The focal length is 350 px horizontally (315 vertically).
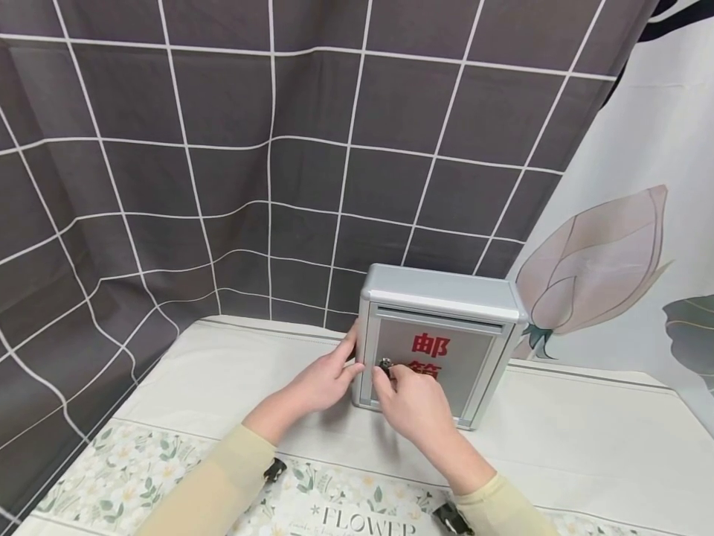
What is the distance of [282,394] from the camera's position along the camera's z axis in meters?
0.492

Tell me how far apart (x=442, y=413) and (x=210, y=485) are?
305mm

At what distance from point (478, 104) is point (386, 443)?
57.3cm

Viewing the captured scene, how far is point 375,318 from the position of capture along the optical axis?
503 millimetres

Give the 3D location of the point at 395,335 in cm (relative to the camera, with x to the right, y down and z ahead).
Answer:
(5.5, 10.9, 51.4)

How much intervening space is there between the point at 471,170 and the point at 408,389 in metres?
0.355

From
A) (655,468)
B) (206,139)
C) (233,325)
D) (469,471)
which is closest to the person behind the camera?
(469,471)

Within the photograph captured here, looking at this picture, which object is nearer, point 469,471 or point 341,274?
point 469,471

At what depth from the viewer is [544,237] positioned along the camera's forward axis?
0.602 metres

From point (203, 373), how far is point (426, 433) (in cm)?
44.6

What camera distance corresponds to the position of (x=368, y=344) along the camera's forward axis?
1.748 ft

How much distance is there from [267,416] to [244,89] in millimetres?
478

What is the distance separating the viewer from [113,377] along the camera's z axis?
561 millimetres

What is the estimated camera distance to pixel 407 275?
0.516 meters

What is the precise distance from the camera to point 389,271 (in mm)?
523

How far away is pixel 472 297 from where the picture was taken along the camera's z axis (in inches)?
18.90

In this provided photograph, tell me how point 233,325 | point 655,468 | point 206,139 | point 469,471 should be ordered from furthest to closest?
point 233,325
point 655,468
point 206,139
point 469,471

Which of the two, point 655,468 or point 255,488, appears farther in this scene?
point 655,468

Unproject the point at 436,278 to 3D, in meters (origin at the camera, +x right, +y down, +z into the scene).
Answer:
(0.112, 0.017, 0.513)

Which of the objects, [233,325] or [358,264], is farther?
[233,325]

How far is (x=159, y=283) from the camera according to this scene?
0.636 m

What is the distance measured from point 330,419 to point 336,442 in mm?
45

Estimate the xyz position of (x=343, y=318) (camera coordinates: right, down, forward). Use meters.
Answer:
(-0.029, 0.123, 0.760)
